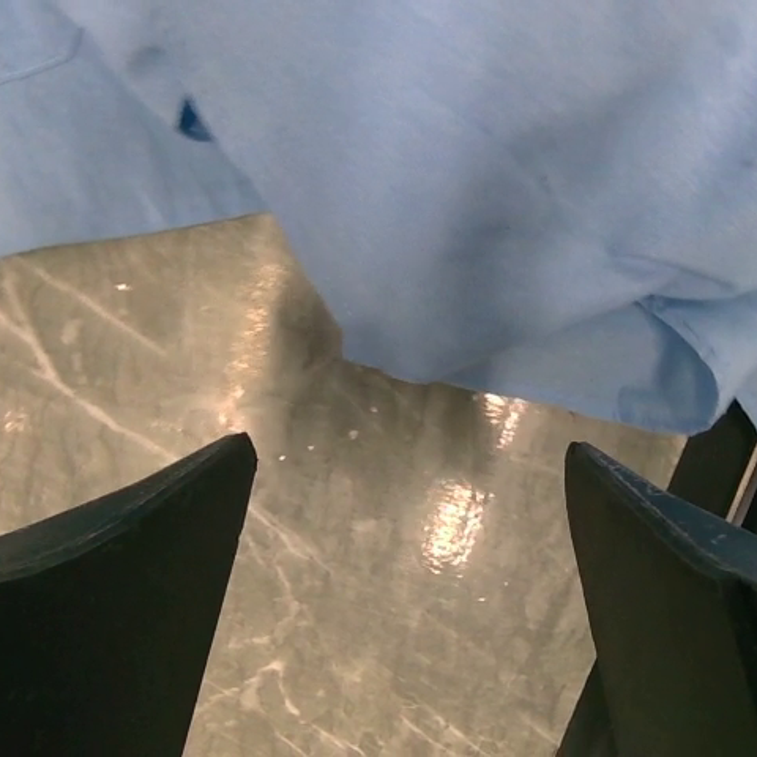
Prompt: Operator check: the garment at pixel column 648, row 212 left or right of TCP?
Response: right

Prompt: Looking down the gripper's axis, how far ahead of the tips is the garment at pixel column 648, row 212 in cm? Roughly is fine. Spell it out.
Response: six centimetres

